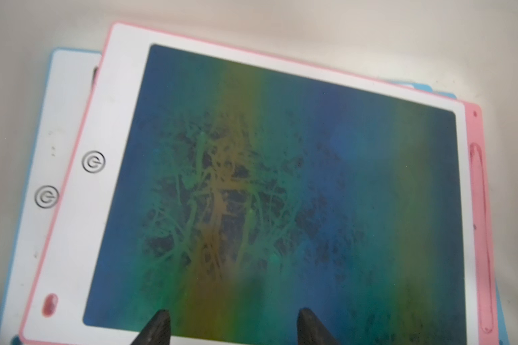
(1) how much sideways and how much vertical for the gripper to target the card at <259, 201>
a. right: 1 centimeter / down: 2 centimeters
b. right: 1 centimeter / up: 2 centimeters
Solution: b.
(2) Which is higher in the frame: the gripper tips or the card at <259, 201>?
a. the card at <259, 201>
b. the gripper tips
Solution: a.
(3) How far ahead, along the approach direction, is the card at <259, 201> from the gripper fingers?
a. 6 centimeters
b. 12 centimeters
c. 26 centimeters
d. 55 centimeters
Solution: a.
